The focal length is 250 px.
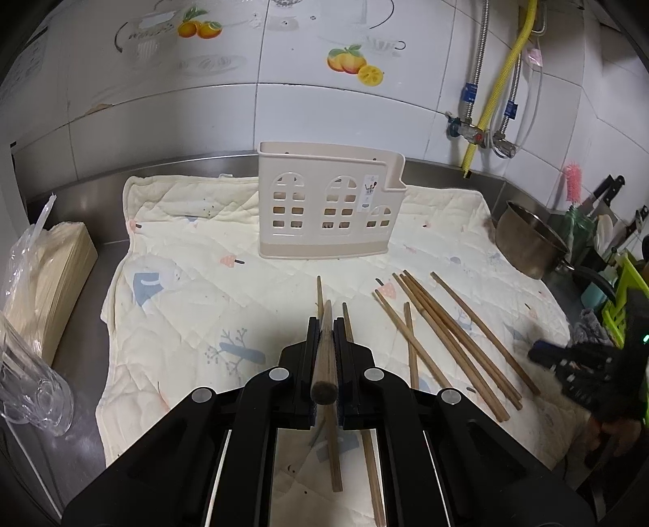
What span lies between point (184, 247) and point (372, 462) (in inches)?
13.14

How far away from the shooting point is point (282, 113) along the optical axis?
325 mm

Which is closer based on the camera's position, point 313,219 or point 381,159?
point 313,219

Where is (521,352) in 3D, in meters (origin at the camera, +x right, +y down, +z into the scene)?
(0.261, 0.121, 0.245)

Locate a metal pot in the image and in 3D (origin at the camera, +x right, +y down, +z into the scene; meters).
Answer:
(527, 239), at (0.377, -0.042, 0.357)

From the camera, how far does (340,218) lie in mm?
308

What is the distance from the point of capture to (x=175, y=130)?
0.28m

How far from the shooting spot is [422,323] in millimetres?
274

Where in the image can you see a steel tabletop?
(87, 318)

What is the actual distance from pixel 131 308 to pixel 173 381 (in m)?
0.11

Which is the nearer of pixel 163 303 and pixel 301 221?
pixel 163 303

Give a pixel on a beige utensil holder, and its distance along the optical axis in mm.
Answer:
(328, 202), 290 mm

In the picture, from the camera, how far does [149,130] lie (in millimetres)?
263

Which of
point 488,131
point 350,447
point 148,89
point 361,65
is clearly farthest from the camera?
point 488,131

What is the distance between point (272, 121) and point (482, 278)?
16.45 inches

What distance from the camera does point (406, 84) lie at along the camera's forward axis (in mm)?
337

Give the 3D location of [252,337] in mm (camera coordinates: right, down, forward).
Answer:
(-74, 75, 233)

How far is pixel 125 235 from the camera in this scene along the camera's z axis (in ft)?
1.04

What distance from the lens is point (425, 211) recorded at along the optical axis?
0.47 metres

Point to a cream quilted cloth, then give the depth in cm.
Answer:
(194, 292), 26.1 cm

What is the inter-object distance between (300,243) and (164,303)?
0.18m
